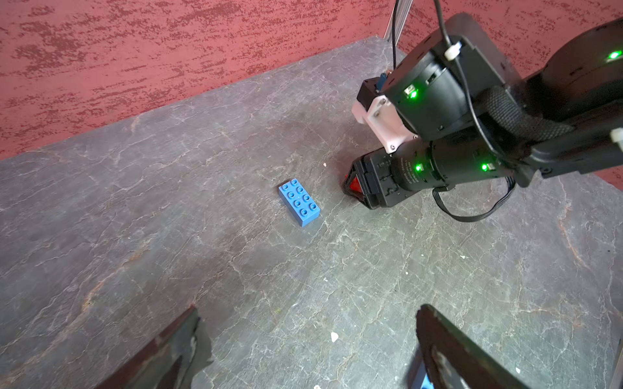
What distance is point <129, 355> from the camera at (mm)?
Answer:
225 millimeters.
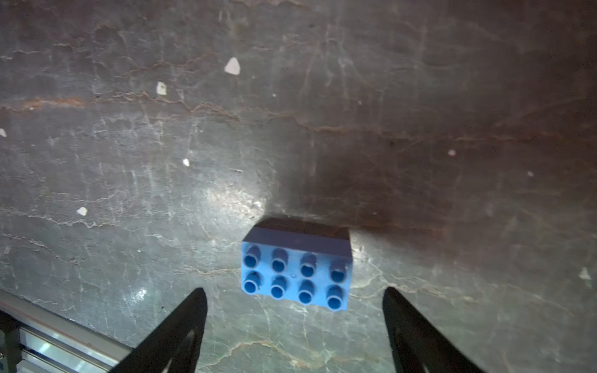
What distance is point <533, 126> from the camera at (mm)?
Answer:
100 millimeters.
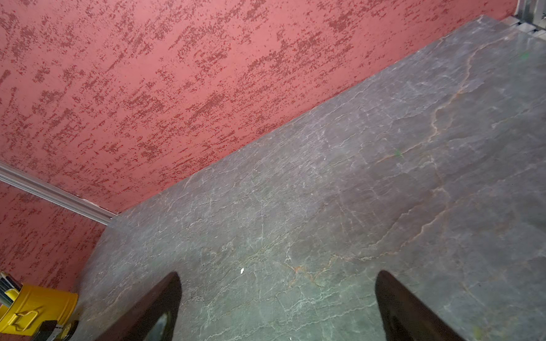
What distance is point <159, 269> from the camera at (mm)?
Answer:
435 millimeters.
